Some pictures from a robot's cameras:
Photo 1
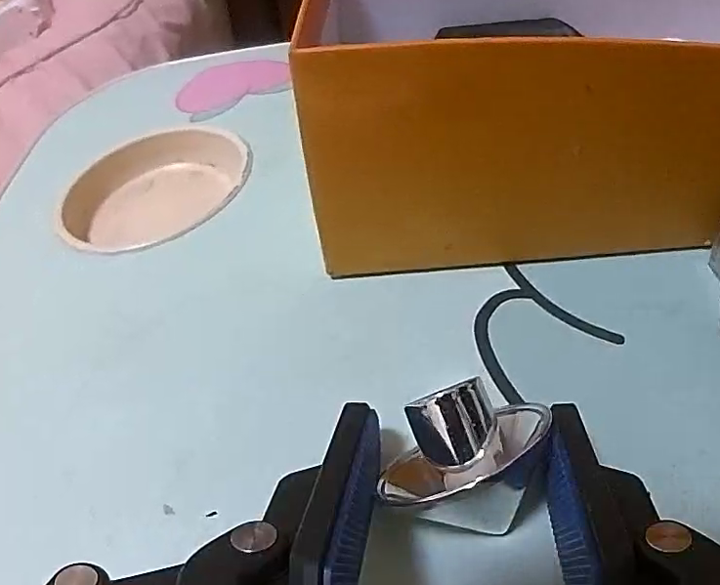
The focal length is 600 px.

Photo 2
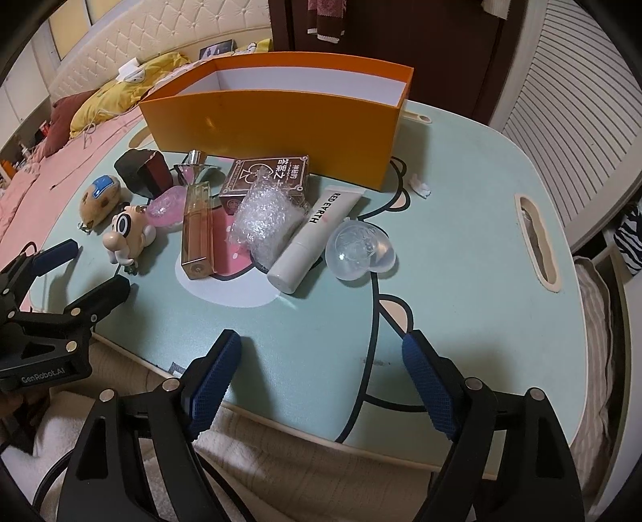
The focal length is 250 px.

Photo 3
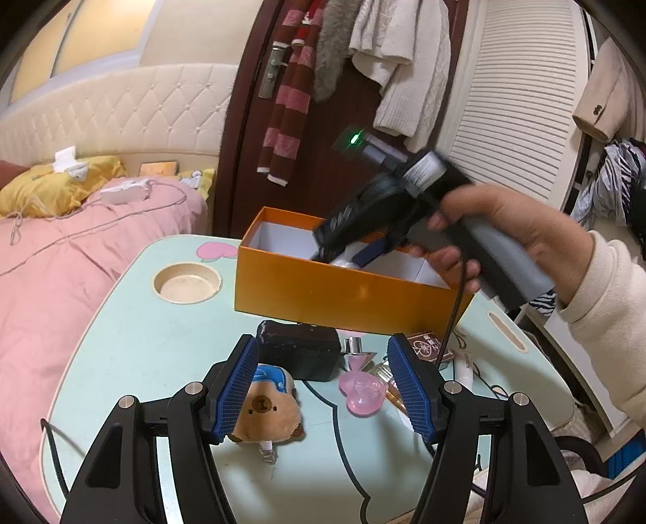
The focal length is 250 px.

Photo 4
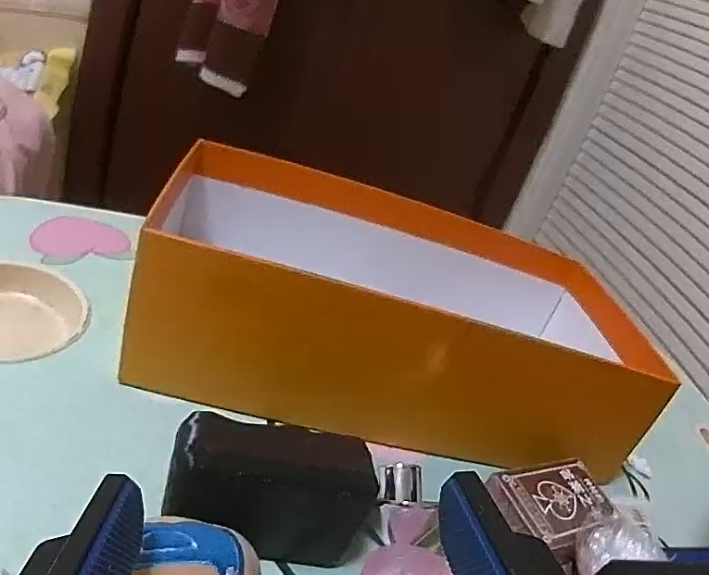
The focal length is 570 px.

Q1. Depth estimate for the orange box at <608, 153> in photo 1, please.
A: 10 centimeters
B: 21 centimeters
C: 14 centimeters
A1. C

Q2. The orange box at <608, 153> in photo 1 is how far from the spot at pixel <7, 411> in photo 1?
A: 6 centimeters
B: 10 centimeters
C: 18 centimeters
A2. C

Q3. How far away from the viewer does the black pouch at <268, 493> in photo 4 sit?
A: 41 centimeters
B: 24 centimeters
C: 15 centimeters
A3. C

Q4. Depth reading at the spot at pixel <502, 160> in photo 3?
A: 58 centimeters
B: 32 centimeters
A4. A

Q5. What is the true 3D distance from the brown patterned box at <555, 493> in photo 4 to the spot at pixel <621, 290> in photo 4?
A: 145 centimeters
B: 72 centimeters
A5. B

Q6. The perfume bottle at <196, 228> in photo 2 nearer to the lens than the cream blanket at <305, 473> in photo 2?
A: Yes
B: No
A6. B

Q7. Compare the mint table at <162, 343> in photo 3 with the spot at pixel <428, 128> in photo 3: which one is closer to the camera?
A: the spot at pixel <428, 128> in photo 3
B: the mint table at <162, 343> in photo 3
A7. B

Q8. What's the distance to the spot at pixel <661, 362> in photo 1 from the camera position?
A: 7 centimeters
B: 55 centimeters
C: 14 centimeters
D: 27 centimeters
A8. C

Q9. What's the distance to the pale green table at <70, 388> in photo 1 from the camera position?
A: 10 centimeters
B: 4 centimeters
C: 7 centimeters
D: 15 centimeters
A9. D

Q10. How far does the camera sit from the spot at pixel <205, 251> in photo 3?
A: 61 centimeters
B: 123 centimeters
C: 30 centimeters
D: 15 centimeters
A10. C

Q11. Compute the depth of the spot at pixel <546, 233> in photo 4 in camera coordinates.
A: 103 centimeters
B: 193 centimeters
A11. A

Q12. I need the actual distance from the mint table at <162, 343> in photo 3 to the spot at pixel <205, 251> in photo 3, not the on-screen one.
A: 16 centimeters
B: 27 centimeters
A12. A

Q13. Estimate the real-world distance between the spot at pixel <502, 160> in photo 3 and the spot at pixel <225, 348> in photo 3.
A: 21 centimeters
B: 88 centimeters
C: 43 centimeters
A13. B

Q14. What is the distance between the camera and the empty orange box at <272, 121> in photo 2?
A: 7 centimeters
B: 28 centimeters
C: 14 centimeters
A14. C

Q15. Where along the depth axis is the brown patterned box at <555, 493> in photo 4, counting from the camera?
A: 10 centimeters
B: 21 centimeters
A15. B

